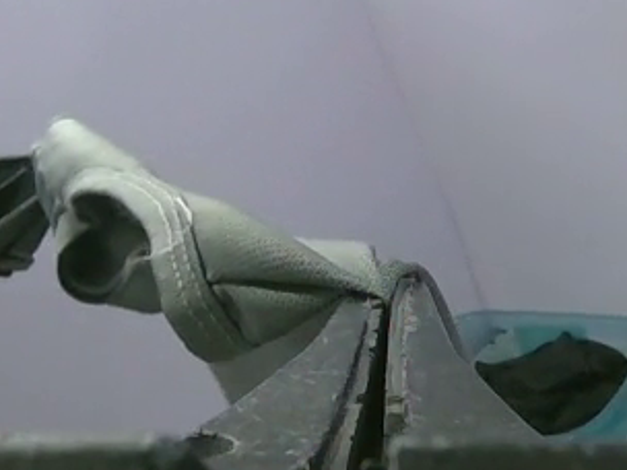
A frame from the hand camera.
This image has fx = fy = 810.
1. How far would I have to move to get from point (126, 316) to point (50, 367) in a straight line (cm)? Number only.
9.9
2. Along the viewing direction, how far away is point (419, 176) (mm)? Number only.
1248
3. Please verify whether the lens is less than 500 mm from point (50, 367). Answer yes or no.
No
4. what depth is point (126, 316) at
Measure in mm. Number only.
998
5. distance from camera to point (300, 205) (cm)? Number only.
112.9
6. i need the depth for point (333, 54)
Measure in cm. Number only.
115.0
